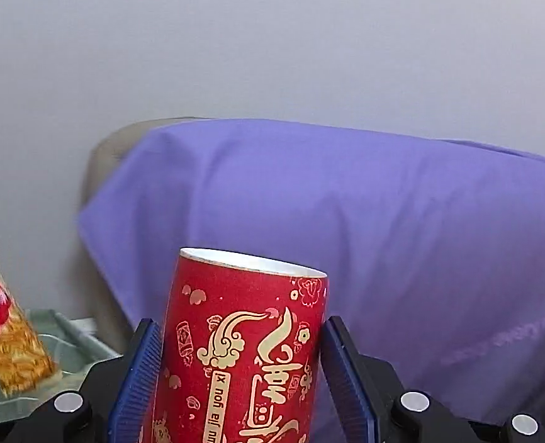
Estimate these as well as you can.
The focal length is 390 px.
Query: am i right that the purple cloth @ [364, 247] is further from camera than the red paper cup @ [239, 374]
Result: yes
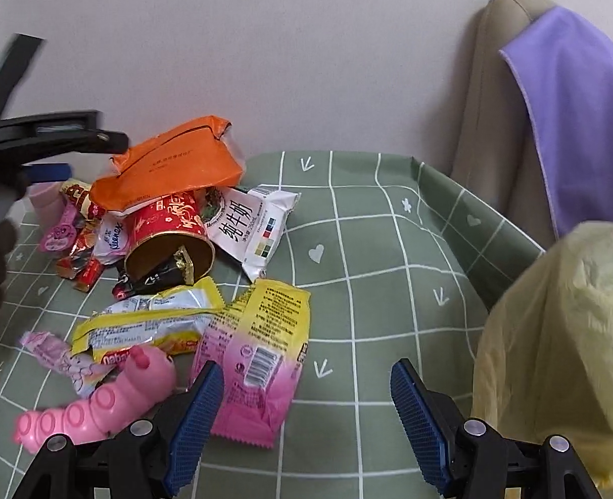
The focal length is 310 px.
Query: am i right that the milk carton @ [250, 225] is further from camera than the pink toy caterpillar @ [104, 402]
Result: yes
